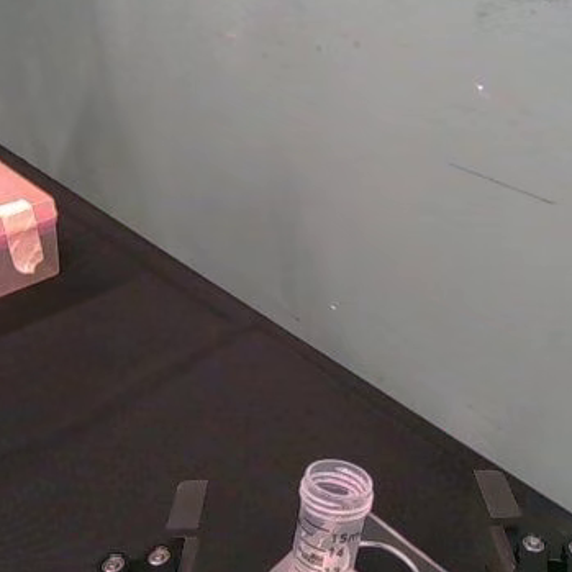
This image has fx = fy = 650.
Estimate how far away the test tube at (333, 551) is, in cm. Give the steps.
True size ~ 1.6 cm
Opposite edges: (293, 545), (356, 555)
Apparent size = sqrt((356 - 293)**2 + (555 - 545)**2) = 64 px
Depth = focal length * true size / apparent size = 650 * 1.6 / 64 = 16.2 cm
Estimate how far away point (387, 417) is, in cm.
35.1
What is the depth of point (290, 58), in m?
0.756
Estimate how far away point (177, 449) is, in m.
0.320
